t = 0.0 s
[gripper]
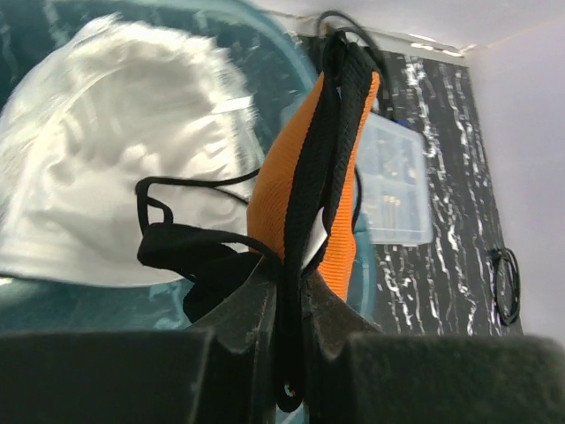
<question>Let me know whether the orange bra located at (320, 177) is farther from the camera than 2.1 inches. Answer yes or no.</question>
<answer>yes</answer>
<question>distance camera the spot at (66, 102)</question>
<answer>6.8 inches</answer>
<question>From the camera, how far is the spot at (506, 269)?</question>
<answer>29.1 inches</answer>
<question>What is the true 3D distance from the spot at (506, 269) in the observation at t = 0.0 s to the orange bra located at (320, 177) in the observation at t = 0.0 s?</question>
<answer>30.3 inches</answer>
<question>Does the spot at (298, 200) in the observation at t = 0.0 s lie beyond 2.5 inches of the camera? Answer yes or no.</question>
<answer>yes</answer>
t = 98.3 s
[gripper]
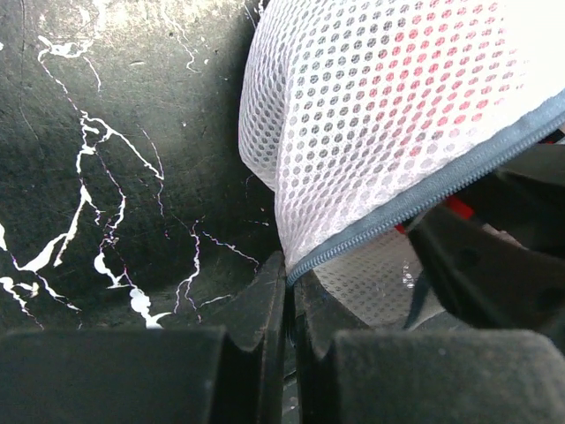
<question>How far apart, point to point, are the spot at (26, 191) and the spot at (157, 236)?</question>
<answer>2.2 inches</answer>
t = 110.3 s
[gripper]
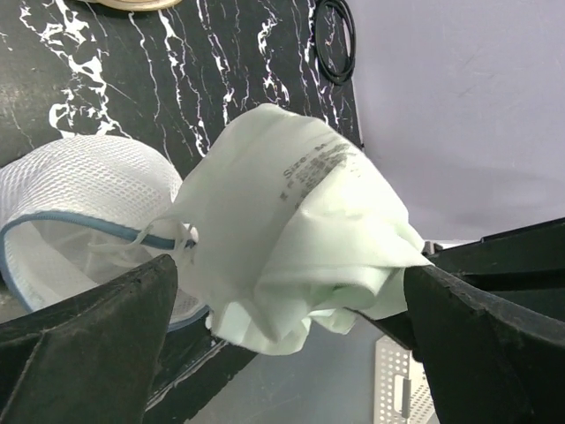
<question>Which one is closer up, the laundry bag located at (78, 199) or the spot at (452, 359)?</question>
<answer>the spot at (452, 359)</answer>
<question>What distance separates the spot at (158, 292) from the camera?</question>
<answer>5.2 inches</answer>
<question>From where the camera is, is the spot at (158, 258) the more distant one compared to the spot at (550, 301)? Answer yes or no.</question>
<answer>no</answer>
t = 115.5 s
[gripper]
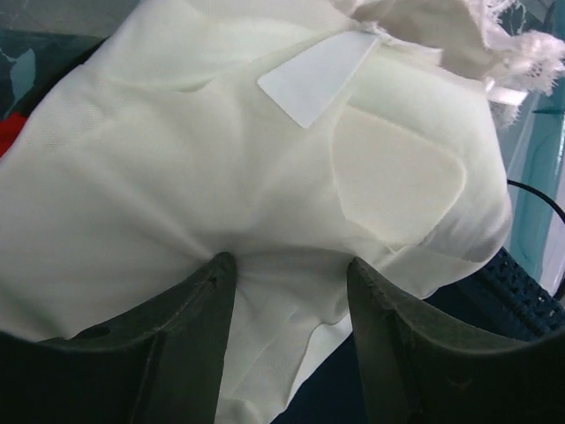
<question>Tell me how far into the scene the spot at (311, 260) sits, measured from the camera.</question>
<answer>5.5 inches</answer>
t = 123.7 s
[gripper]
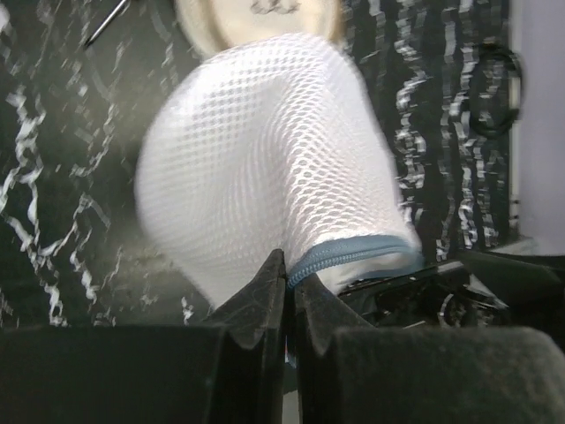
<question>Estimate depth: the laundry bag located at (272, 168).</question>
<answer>5.3 inches</answer>
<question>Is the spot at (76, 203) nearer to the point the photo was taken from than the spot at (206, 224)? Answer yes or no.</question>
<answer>no</answer>
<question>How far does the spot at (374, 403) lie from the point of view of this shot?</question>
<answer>1.2 inches</answer>
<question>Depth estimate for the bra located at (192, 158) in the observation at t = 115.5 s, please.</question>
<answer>4.9 inches</answer>
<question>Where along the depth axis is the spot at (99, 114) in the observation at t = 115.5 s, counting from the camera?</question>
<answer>4.5 inches</answer>
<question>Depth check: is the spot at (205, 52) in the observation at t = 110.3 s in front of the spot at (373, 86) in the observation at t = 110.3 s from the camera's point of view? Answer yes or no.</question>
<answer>yes</answer>
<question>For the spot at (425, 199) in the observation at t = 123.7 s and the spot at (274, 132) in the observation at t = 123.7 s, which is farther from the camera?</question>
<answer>the spot at (425, 199) in the observation at t = 123.7 s</answer>
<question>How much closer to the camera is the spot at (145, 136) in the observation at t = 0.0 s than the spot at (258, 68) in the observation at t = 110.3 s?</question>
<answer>11.4 inches</answer>
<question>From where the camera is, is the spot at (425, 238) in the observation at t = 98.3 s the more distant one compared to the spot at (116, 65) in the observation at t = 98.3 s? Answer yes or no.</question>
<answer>no</answer>
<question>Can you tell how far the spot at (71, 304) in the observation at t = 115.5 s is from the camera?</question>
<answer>4.8 inches</answer>
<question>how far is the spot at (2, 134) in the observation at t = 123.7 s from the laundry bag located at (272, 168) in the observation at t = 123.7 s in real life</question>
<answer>13.8 inches</answer>
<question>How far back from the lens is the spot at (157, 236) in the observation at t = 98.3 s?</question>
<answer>7.2 inches</answer>
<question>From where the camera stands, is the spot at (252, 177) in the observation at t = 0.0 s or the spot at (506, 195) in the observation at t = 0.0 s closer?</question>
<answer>the spot at (252, 177) in the observation at t = 0.0 s</answer>
